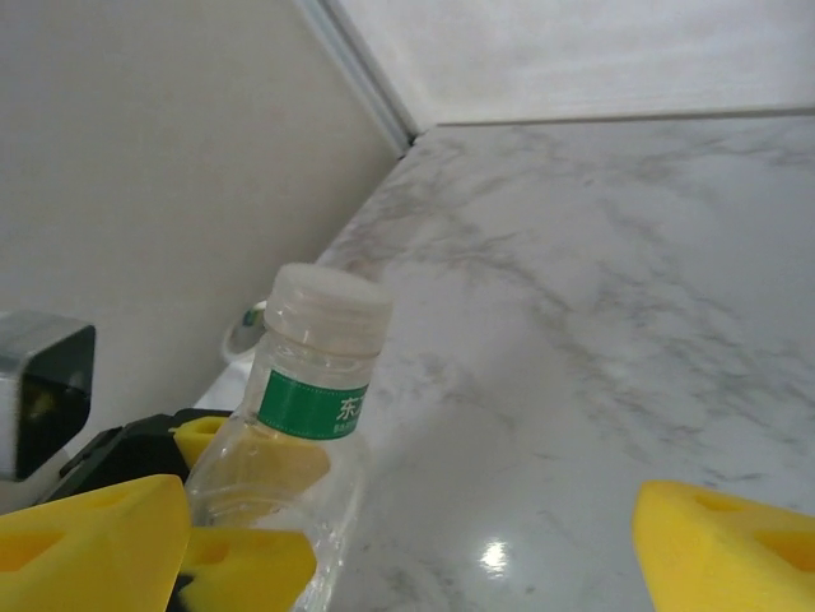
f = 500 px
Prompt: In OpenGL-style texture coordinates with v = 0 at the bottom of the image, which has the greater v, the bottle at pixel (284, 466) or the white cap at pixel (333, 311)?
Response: the white cap

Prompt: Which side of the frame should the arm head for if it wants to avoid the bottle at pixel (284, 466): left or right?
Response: right

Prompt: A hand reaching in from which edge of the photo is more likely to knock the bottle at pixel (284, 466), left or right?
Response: left

